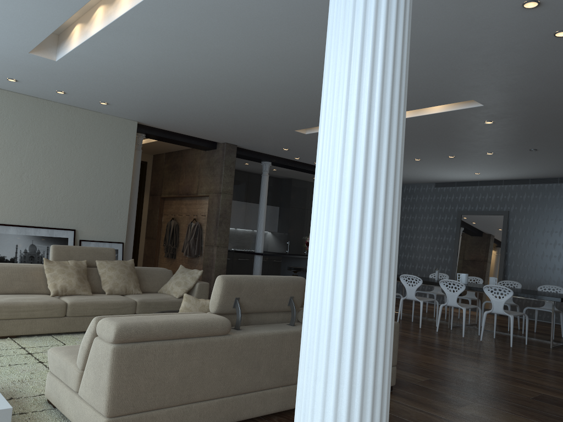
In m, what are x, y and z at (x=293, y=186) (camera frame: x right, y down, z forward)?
(0.33, -0.68, 13.53)

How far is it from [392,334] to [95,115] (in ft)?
24.9

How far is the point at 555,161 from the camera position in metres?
8.56

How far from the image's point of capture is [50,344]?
4.74 meters

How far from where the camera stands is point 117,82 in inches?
237

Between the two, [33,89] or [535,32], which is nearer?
[535,32]

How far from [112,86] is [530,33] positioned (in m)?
4.75

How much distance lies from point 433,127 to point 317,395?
6.59 meters

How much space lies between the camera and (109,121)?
25.5 feet

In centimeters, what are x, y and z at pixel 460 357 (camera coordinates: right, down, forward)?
(212, 174, 577)

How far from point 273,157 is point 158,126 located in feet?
9.49

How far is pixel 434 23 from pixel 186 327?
2950 mm

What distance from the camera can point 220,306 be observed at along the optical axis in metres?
3.21

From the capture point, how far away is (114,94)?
6561mm

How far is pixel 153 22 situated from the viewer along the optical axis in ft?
13.9

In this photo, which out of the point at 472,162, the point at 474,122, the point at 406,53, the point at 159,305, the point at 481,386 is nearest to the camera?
the point at 406,53

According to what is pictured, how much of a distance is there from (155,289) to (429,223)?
313 inches

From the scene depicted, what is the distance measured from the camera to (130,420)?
2.58 metres

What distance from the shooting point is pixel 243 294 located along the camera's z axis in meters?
3.30

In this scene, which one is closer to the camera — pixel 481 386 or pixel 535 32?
pixel 535 32

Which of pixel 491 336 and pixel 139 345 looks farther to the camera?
pixel 491 336

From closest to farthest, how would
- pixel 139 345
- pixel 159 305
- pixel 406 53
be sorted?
pixel 406 53 → pixel 139 345 → pixel 159 305

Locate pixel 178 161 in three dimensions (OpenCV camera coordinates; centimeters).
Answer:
(-221, -106, 1051)
